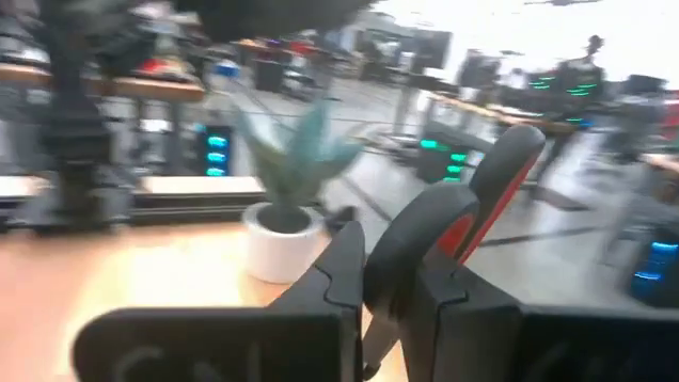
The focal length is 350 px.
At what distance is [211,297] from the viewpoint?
409 millimetres

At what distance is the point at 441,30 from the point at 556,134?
1.71m

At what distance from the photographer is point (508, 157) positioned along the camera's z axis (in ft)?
0.33

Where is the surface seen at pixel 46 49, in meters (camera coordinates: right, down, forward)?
(-0.347, -0.167, 0.406)

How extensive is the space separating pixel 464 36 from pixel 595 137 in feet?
6.50

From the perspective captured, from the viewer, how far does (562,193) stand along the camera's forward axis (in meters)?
3.85

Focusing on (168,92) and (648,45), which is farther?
(648,45)

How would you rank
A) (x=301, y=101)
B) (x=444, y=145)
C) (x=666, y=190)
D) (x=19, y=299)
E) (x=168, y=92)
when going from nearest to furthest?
(x=19, y=299)
(x=168, y=92)
(x=666, y=190)
(x=444, y=145)
(x=301, y=101)

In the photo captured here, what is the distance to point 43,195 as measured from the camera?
0.50m

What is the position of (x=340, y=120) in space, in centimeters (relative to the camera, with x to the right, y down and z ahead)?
(0.8, -104.8, 512.1)

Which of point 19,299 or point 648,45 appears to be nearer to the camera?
point 19,299

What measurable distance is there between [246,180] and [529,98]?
3.44 metres

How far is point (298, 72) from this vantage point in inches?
204.14

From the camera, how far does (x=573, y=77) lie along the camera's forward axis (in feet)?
11.14

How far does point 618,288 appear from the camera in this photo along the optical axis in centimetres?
223.9

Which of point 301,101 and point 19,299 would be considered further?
point 301,101

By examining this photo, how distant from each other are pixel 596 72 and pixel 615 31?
2.047 feet

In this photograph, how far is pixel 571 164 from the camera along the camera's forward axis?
168.73 inches

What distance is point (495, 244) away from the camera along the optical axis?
255.9cm

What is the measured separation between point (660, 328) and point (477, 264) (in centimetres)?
243.3

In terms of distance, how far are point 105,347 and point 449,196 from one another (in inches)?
2.89

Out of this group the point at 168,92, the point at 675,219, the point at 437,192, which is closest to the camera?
the point at 437,192

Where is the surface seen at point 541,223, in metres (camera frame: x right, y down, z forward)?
(1.795, 0.289, 3.062)
